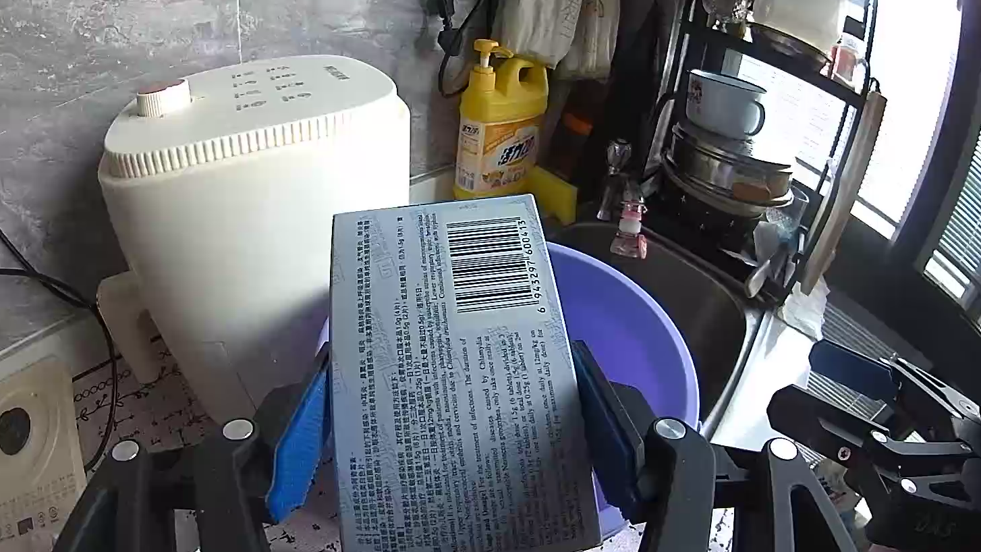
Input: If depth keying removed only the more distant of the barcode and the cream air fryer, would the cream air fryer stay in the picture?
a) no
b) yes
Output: a) no
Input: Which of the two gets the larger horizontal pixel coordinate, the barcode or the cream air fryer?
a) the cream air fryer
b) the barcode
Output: b) the barcode
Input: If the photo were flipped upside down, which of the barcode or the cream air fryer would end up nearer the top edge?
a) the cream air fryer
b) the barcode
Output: b) the barcode
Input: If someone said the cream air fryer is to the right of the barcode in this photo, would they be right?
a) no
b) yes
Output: a) no
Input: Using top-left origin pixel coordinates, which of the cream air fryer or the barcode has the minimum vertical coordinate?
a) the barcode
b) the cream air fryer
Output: b) the cream air fryer
